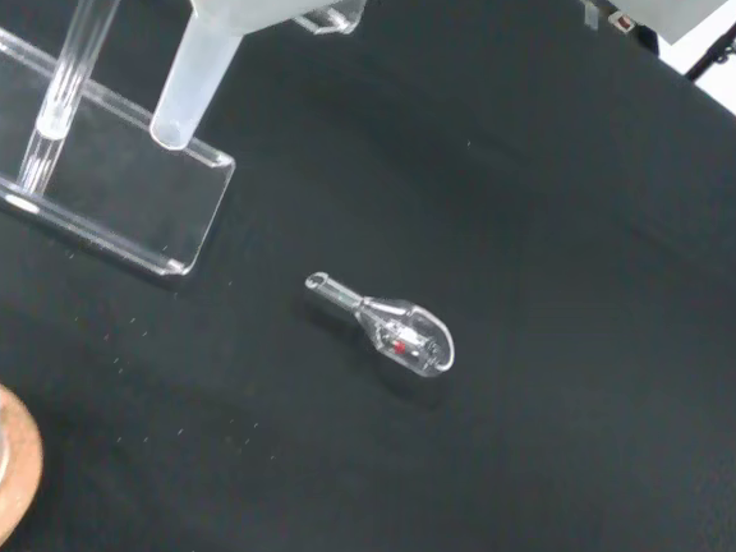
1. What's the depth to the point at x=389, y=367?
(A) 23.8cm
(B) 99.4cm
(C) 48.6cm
(C)
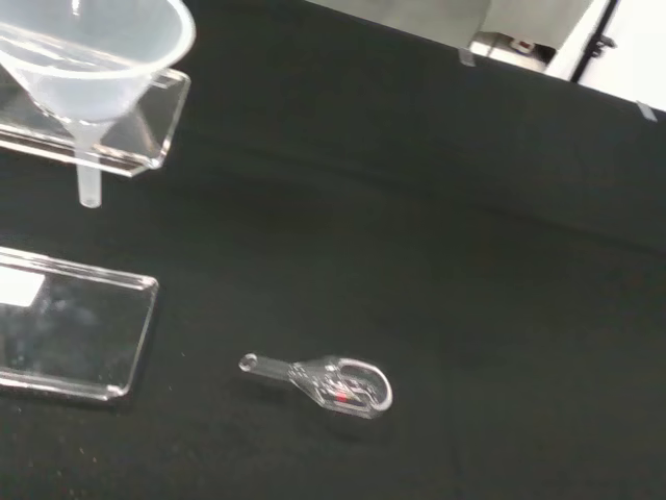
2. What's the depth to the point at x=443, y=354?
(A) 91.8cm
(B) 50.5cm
(B)
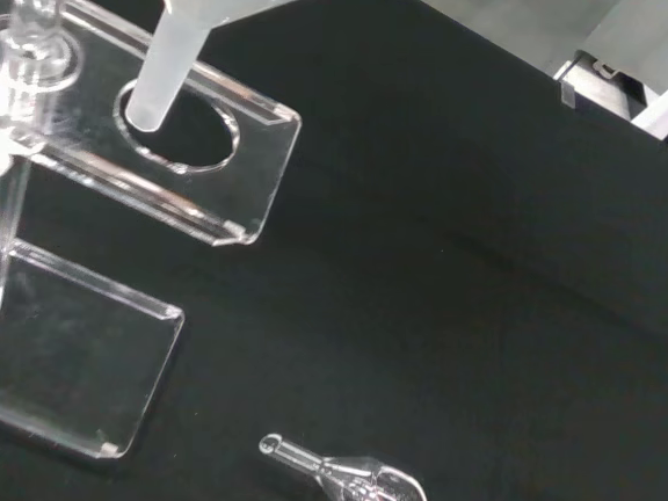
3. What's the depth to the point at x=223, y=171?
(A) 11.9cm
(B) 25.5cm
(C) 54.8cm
(B)
